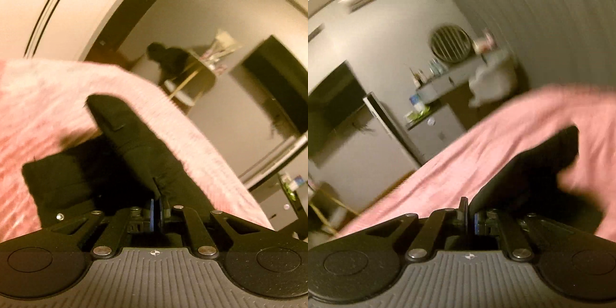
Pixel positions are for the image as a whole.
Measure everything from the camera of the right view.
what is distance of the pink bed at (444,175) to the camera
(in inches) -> About 18.1 in.
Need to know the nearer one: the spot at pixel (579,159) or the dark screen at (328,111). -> The spot at pixel (579,159).
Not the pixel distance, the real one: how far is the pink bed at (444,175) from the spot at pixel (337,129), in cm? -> About 160.5 cm.
